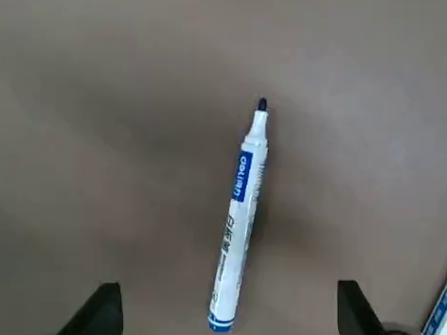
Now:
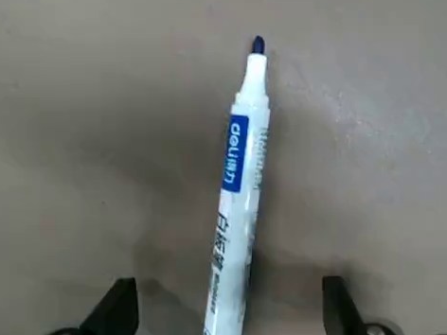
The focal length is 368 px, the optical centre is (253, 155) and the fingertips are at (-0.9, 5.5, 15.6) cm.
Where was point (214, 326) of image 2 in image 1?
[220, 290]
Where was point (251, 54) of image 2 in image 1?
[257, 111]
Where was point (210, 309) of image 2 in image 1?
[218, 278]
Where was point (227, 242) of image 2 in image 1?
[233, 234]
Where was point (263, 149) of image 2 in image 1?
[261, 173]
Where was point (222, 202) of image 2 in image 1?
[231, 206]
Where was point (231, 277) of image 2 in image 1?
[234, 257]
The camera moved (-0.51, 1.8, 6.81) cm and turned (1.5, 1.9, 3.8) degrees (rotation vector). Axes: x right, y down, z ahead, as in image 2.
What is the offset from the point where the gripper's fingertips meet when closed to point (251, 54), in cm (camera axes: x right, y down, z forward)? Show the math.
In image 1: (257, 111)
Lens distortion: small
With the camera's turn undone = (257, 111) rotated by (-1.5, -1.9, -3.8) degrees = (242, 121)
Parallax in y = 121 - 54 = 67 px
Pixels from centre = 121 - 155 = -34 px
Depth = (focal length * move down - pixels from centre * move ahead) / parallax = (368 * 1.8 - (-34) * 6.81) / 67 = (662.4 - (-231.54)) / 67 = 893.94 / 67 = 13.3 cm
Right of the camera = (x - centre x) * depth / focal length = (251 - 253) * 13.3 / 368 = -0.1 cm
Down from the camera = (y - centre y) * depth / focal length = (54 - 155) * 13.3 / 368 = -3.7 cm
Offset = (right, down, depth) - fingertips = (-0.1, -3.7, 13.3) - (-0.9, 5.5, 15.6) = (0.8, -9.2, -2.3) cm
If I closed now, would that point be between the fingertips? no
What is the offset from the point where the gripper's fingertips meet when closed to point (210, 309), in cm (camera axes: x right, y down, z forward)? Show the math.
In image 1: (218, 278)
Lens distortion: small, but the point shifts too little to triangulate reliably
Depth ~ 14.1 cm
Right of the camera = (x - centre x) * depth / focal length = (210 - 253) * 14.1 / 368 = -1.6 cm
Down from the camera = (y - centre y) * depth / focal length = (309 - 155) * 14.1 / 368 = 5.9 cm
Offset = (right, down, depth) - fingertips = (-1.6, 5.9, 14.1) - (-0.9, 5.5, 15.6) = (-0.7, 0.4, -1.5) cm
If I closed now, would that point be between the fingertips? yes
